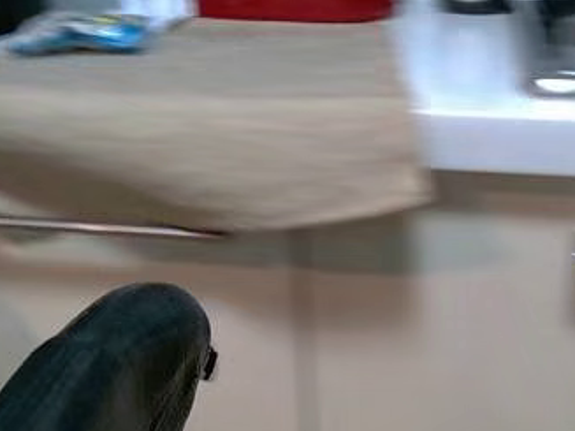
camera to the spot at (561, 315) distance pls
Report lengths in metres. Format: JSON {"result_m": 0.449}
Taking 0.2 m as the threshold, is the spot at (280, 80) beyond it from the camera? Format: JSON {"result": true}
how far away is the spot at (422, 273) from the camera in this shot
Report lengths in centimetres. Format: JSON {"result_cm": 46.5}
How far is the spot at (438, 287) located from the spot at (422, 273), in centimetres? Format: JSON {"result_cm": 1.5}
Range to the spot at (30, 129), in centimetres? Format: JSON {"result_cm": 48.8}
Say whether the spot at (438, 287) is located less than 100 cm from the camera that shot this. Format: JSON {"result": true}
